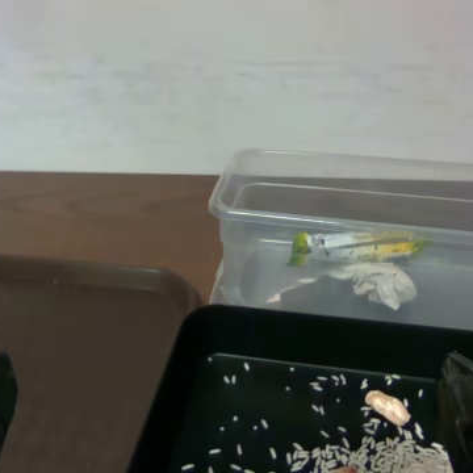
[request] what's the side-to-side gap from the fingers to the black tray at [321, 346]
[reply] Right 7.2 cm.
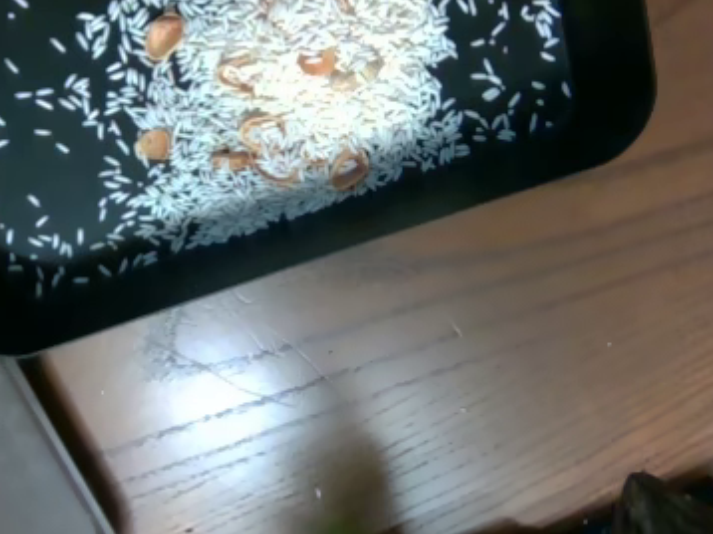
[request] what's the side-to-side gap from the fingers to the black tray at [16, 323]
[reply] Left 11.3 cm.
